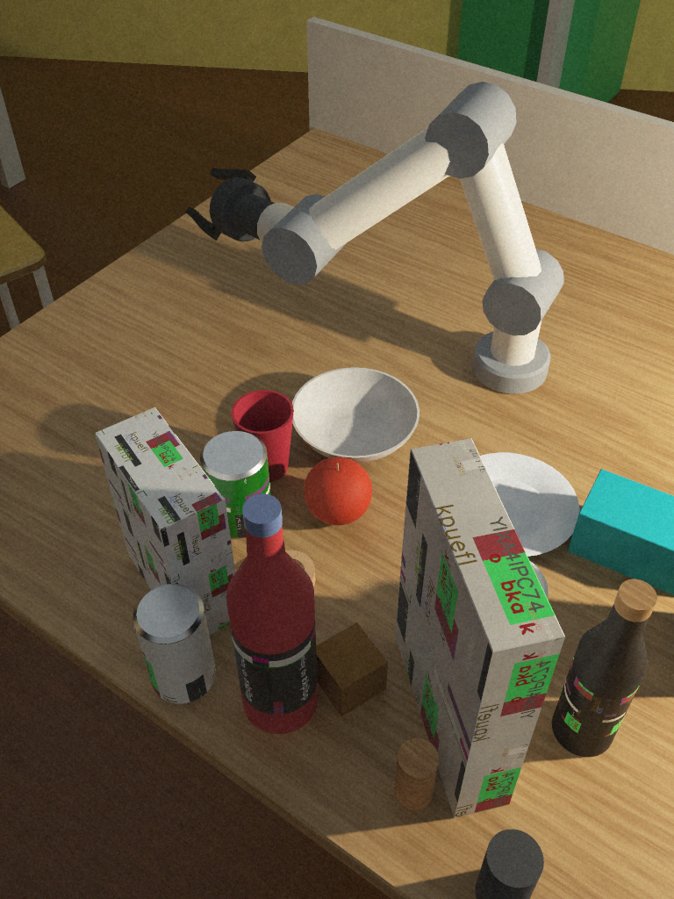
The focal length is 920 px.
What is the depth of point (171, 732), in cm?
92.3
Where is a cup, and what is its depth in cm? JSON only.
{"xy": [267, 418], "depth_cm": 112.0}
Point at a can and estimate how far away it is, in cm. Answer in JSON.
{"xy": [175, 643], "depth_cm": 83.7}
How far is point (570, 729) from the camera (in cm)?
86.3
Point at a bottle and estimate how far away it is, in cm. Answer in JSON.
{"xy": [605, 673], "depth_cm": 78.1}
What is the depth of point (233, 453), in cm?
100.8
